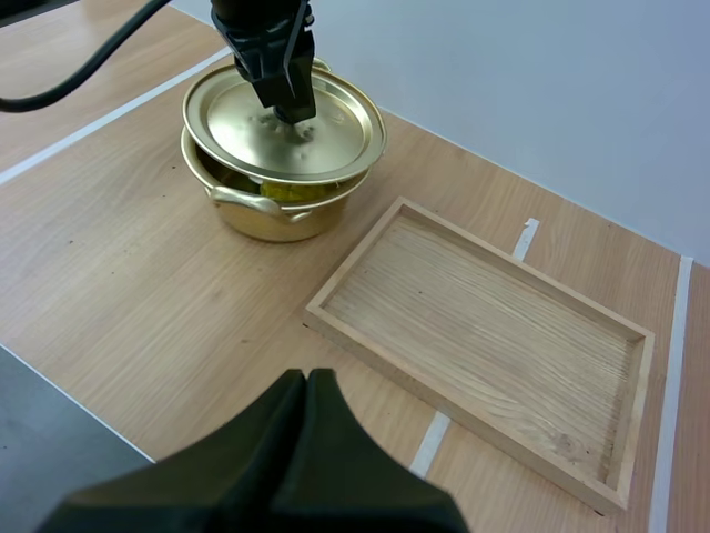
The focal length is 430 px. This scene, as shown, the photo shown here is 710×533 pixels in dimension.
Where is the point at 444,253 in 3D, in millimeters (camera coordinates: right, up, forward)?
(83, 16, 414)

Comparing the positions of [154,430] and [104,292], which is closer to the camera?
[154,430]

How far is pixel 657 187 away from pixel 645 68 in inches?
4.98

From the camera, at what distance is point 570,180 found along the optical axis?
0.49 metres

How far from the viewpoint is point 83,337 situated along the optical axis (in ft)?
1.06

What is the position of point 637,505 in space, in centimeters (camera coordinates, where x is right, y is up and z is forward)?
(20.5, -17.3, 31.3)

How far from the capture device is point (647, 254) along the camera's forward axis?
46.9cm

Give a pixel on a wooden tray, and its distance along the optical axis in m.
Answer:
(488, 322), 0.376 m

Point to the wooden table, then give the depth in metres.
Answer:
[134,279], 0.359 metres

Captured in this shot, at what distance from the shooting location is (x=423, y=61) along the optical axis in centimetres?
48.4

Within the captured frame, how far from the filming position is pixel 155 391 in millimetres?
309

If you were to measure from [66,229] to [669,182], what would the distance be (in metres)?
0.58

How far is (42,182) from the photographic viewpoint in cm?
40.4

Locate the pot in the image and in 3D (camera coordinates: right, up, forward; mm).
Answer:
[279, 217], at (-61, 42, 334)

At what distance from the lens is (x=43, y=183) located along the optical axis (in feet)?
1.32

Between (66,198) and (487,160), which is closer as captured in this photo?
(66,198)

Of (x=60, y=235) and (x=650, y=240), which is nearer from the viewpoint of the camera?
(x=60, y=235)

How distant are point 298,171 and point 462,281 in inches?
7.00

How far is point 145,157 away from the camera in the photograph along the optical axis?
0.44m

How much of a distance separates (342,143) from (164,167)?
0.646 feet
